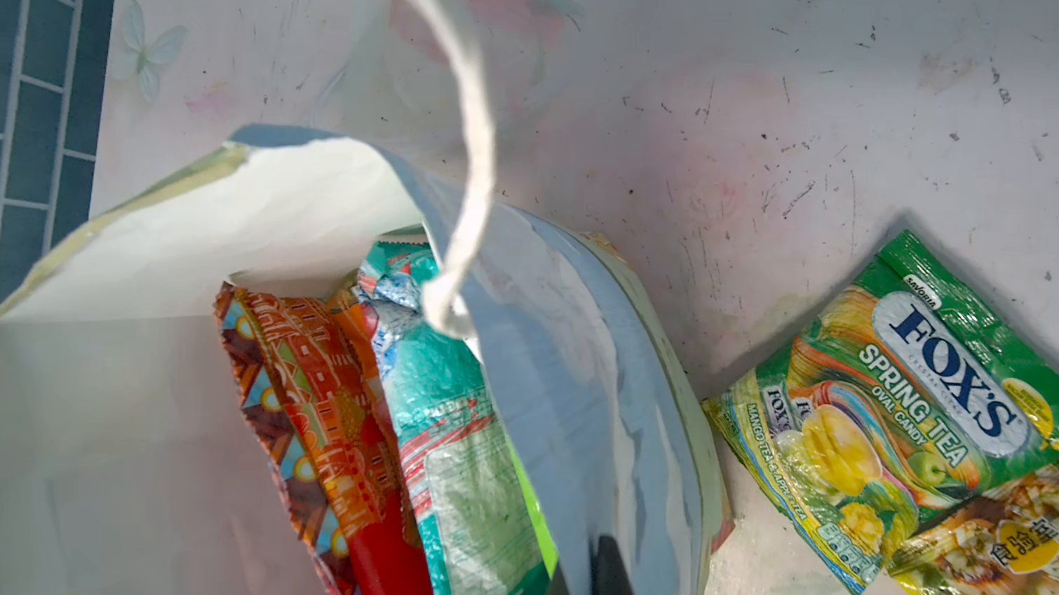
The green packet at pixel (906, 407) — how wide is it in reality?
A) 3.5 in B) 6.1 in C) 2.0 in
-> B
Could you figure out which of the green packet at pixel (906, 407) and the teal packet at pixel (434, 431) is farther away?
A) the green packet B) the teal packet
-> A
